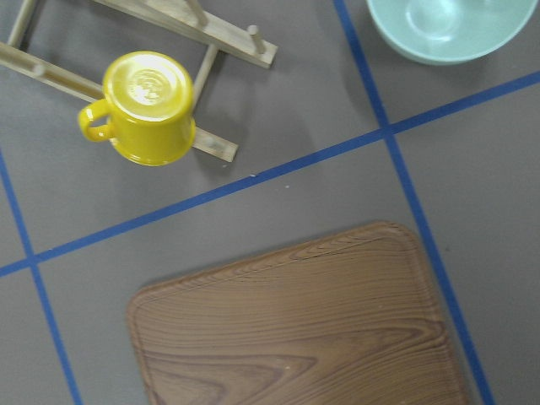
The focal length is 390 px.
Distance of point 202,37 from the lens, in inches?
Around 14.8 inches.
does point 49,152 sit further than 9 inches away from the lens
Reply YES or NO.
YES.
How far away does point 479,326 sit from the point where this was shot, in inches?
Around 14.2 inches.
